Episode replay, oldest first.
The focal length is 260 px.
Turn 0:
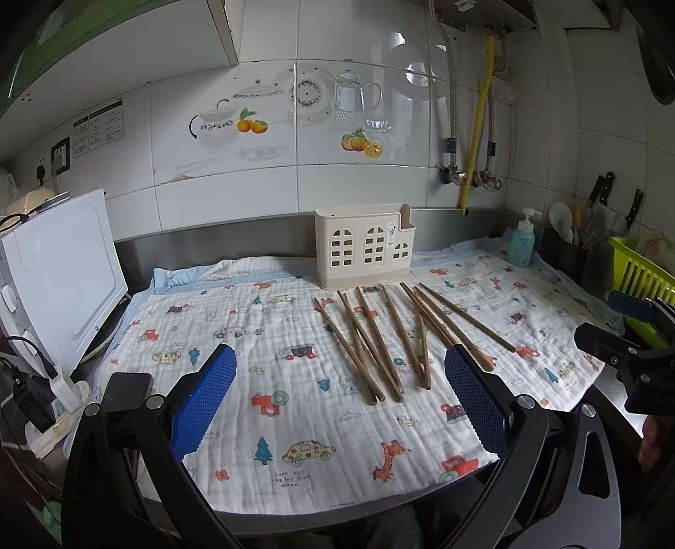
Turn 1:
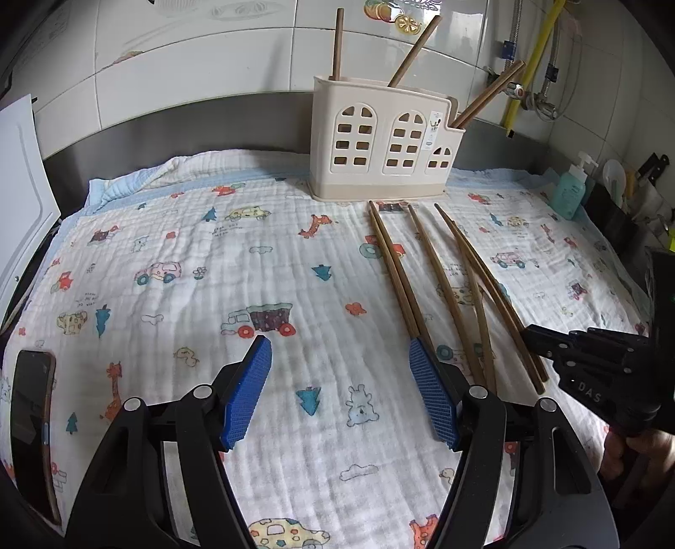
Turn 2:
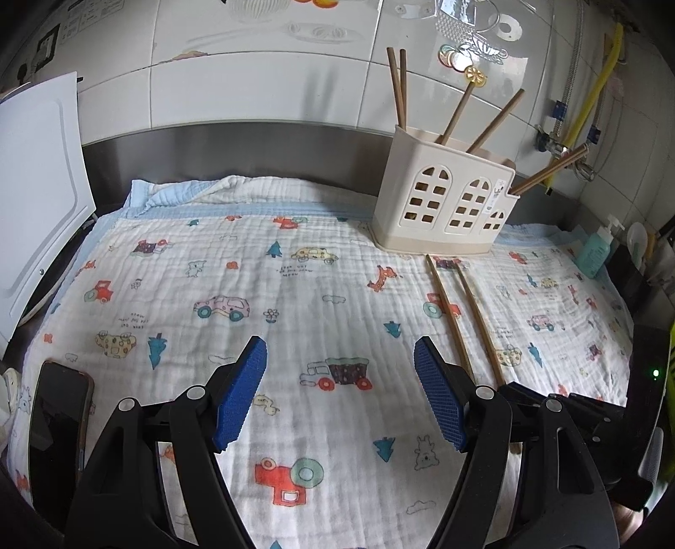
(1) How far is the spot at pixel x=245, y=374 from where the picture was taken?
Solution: 9.0 cm
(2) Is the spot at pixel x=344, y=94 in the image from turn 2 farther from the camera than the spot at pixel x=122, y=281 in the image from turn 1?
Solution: Yep
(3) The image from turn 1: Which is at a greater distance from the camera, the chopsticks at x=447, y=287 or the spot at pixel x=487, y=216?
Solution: The spot at pixel x=487, y=216
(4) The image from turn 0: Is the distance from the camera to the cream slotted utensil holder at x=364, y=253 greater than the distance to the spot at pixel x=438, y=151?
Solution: Nope
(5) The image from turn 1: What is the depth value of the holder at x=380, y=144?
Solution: 25.7 cm
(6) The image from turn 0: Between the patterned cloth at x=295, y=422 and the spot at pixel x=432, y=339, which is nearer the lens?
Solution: The patterned cloth at x=295, y=422
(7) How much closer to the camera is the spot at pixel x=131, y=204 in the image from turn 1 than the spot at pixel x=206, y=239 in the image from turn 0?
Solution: 24.4 cm
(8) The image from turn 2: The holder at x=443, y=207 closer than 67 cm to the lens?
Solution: Yep
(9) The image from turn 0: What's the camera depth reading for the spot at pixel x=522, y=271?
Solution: 55.7 cm
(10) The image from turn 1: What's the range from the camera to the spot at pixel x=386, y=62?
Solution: 30.8 cm
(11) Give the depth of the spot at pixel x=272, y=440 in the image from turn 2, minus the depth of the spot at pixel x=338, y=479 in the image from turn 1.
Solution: 3.0 cm
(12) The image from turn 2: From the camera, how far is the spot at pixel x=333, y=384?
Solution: 18.0 cm
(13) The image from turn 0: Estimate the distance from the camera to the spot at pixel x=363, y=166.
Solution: 56.2 cm
